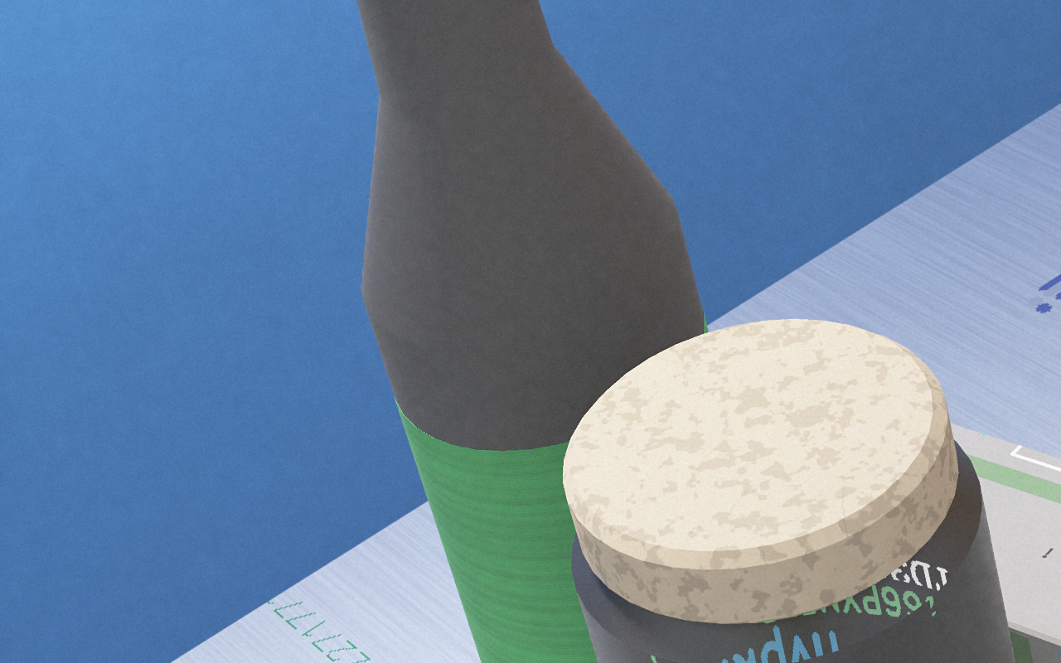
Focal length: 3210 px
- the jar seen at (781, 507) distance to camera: 49.5 centimetres
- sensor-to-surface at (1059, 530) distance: 64.9 centimetres
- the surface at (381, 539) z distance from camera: 75.7 centimetres
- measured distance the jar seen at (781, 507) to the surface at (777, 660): 2.4 centimetres
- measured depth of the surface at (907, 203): 81.8 centimetres
